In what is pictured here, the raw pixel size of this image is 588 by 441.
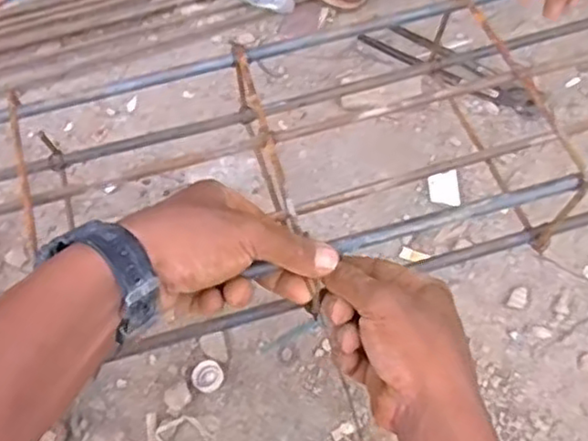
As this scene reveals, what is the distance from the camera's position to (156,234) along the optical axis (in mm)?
359

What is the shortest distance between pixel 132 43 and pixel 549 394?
2.074 ft

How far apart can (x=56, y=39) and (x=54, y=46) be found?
11 mm

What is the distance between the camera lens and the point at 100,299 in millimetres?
340

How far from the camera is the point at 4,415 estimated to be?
30.6 centimetres

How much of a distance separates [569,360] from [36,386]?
1.743 ft

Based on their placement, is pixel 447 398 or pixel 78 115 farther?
pixel 78 115

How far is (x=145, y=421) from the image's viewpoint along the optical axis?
0.666m

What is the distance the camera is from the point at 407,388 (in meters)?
0.397

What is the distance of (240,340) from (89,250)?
14.85 inches

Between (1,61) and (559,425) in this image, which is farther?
(1,61)

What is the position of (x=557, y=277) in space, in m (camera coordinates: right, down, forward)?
(0.272, 0.058, 0.718)

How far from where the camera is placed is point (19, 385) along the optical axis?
31.0cm

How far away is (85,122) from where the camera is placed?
829mm

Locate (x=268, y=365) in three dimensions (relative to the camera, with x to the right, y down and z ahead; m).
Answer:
(-0.025, 0.142, 0.686)

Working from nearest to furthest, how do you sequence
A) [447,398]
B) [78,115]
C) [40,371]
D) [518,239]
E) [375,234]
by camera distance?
1. [40,371]
2. [447,398]
3. [375,234]
4. [518,239]
5. [78,115]

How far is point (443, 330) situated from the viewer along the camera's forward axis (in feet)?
1.339

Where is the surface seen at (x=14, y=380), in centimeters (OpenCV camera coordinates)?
(-12.5, 7.1, 30.9)

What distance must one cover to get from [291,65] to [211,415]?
43.1 cm

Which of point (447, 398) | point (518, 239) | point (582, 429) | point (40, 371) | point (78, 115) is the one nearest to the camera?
point (40, 371)

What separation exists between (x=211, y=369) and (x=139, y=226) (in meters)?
0.352

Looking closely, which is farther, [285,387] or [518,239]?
[285,387]

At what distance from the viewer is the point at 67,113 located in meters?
0.817
